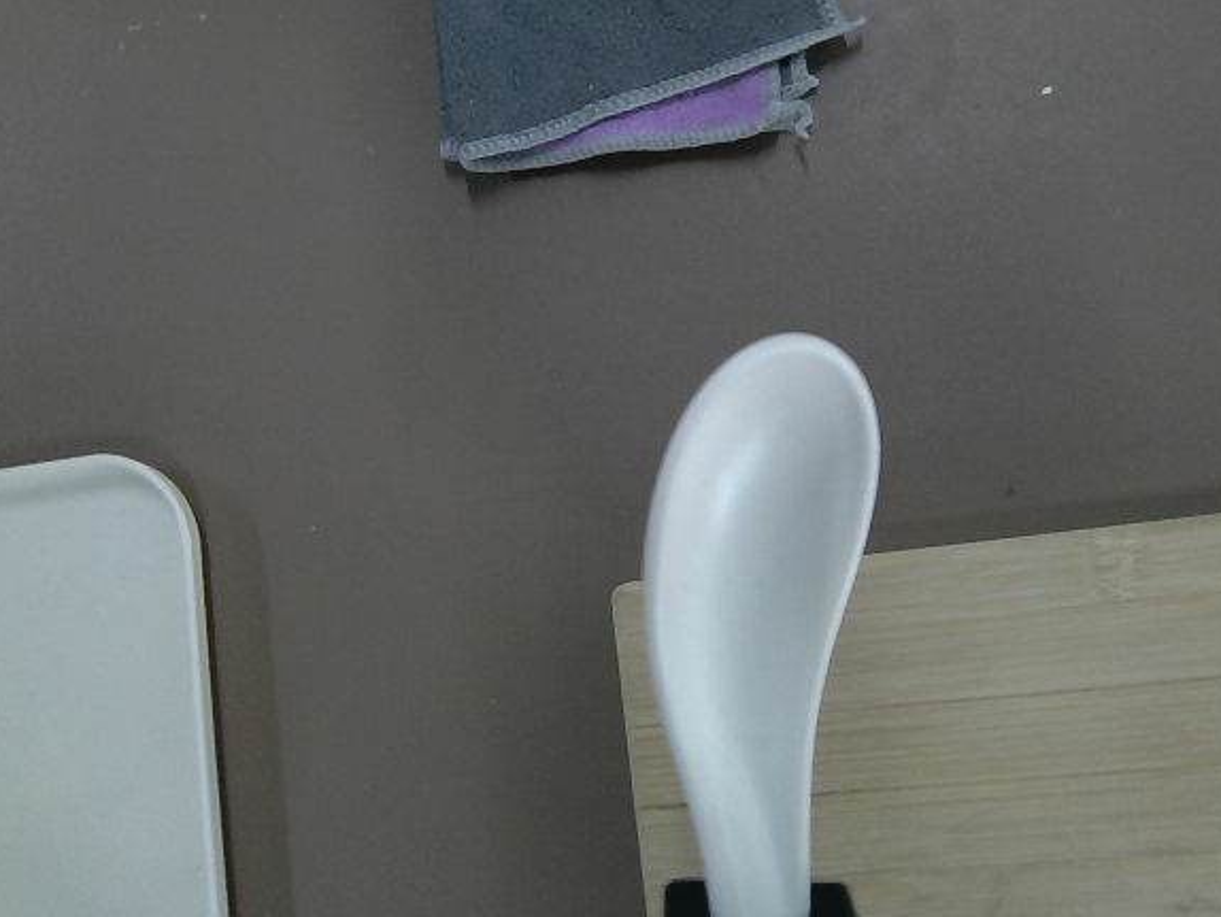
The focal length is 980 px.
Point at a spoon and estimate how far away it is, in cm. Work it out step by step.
Pixel: (762, 501)
Edges: (647, 607), (834, 637)
Span in the image = sqrt((834 - 647)**2 + (637 - 607)**2) = 189 px
Actual span ~ 3.2 cm
Depth = focal length * actual span / span in the image = 980 * 3.2 / 189 = 16.6 cm
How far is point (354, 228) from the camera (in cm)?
33.6
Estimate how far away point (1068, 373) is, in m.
0.292
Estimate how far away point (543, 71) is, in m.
0.318
